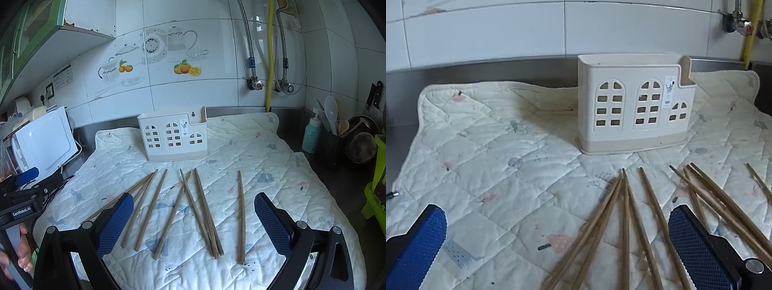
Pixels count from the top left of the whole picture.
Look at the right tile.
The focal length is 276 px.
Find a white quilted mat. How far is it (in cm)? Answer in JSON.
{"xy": [487, 162], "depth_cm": 41.3}
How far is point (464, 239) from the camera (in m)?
0.279
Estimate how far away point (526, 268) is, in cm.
25.0
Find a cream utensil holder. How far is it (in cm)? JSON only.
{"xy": [633, 107], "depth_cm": 39.7}
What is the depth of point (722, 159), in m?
0.399
